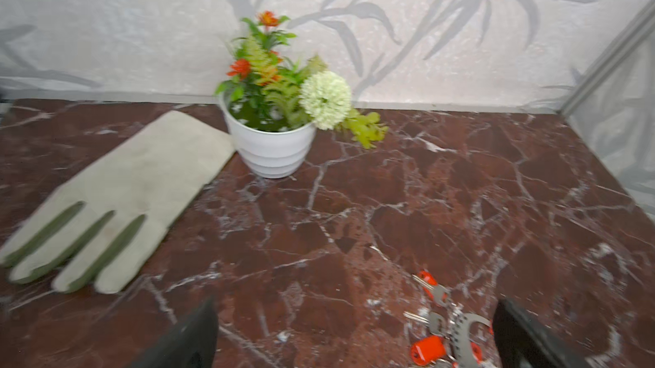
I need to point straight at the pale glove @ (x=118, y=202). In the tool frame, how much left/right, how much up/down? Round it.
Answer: 29cm to the left, 12cm down
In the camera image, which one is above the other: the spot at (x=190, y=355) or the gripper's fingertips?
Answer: the gripper's fingertips
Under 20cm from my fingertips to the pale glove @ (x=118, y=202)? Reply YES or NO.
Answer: NO
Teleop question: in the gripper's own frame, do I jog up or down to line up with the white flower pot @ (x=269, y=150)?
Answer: down
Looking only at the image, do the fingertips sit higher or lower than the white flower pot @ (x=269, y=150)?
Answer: lower
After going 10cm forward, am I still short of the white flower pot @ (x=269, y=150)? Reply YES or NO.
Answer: YES
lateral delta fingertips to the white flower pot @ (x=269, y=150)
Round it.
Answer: 11cm to the left
